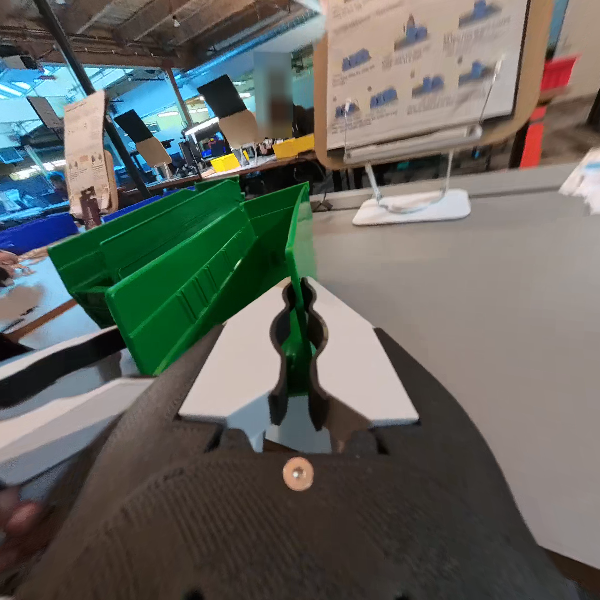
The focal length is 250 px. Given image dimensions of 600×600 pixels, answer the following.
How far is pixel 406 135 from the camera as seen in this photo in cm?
42.5

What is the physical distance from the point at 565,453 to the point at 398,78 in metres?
0.526

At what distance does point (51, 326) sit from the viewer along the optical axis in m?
0.493

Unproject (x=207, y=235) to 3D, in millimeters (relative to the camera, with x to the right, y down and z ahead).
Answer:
(-85, -60, 233)

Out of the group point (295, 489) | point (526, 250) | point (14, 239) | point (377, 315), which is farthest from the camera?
point (14, 239)

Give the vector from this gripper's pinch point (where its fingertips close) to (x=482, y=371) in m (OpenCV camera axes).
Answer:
(0.162, 0.078, 0.071)

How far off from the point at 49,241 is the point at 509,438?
1827 millimetres

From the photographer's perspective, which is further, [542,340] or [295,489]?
[542,340]

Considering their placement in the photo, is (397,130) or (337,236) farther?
(337,236)

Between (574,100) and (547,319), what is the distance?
7542mm

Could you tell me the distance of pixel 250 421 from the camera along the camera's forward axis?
6.7 centimetres

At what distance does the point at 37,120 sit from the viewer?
4.858m

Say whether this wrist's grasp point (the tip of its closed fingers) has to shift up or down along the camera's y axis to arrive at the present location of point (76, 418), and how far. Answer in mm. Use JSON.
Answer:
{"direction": "down", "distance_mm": 62}

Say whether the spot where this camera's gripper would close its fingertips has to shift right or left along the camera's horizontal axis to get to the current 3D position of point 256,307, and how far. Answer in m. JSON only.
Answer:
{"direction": "left", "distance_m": 0.018}

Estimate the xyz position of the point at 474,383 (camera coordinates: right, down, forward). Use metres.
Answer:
(0.150, 0.072, 0.216)

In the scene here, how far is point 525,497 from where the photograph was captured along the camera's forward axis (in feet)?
0.502

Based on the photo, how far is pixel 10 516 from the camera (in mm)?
121

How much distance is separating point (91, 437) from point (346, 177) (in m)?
3.058

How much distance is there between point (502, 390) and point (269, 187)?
244.2cm

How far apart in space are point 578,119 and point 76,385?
6180 mm

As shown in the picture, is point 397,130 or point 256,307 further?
point 397,130

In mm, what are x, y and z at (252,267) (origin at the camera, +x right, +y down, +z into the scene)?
(-60, -40, 315)

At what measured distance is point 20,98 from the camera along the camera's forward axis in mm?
4617

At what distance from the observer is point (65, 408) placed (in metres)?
0.102

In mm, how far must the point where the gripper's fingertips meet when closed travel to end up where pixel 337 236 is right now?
410

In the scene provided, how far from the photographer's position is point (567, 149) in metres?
2.816

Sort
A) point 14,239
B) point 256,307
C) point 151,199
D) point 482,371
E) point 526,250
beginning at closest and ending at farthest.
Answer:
point 256,307, point 482,371, point 526,250, point 151,199, point 14,239
